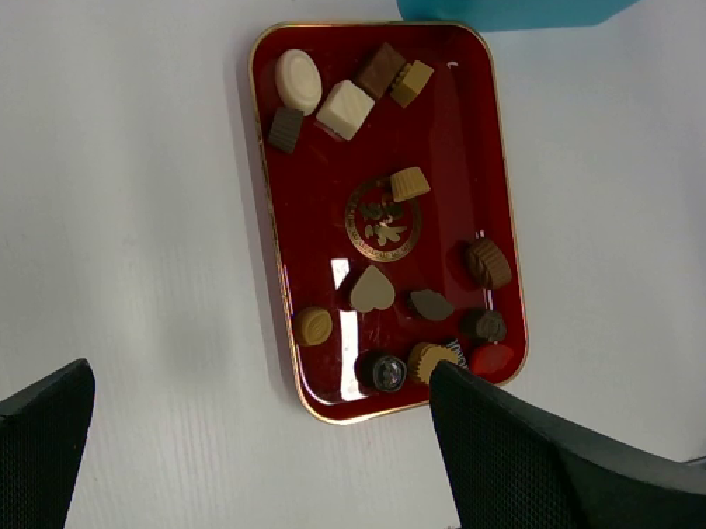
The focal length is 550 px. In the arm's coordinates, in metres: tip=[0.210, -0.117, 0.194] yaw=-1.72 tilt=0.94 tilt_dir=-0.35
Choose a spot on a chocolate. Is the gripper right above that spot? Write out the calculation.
Chocolate: pixel (343, 108)
Where the gripper would land: (180, 352)
Error right in the picture ≈ 0.092 m
Error up in the picture ≈ 0.145 m
Picture right, in the arm's axes = (cos(yaw), sin(yaw)) = (cos(-1.72), sin(-1.72)) = (-0.149, -0.989)
Picture up, in the arm's axes = (-sin(yaw), cos(yaw)) = (0.989, -0.149)
Move = error right × picture right + error up × picture up = 0.092 × (-0.149, -0.989) + 0.145 × (0.989, -0.149) = (0.130, -0.113) m
Goal = tip + move = (0.210, -0.117) + (0.130, -0.113) = (0.340, -0.230) m
Distance to move = √(0.130² + (-0.113)²) = 0.172 m
Lined up (within 0.02 m)? 0.172 ≥ 0.02, so no
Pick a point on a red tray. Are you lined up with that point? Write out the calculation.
Red tray: pixel (455, 155)
Where the gripper would land: (180, 352)
Error right in the picture ≈ 0.182 m
Error up in the picture ≈ 0.130 m
Picture right, in the arm's axes = (cos(yaw), sin(yaw)) = (cos(-1.72), sin(-1.72)) = (-0.149, -0.989)
Picture up, in the arm's axes = (-sin(yaw), cos(yaw)) = (0.989, -0.149)
Move = error right × picture right + error up × picture up = 0.182 × (-0.149, -0.989) + 0.130 × (0.989, -0.149) = (0.101, -0.199) m
Goal = tip + move = (0.210, -0.117) + (0.101, -0.199) = (0.311, -0.316) m
Distance to move = √(0.101² + (-0.199)²) = 0.223 m
Lined up (within 0.02 m)? 0.223 ≥ 0.02, so no
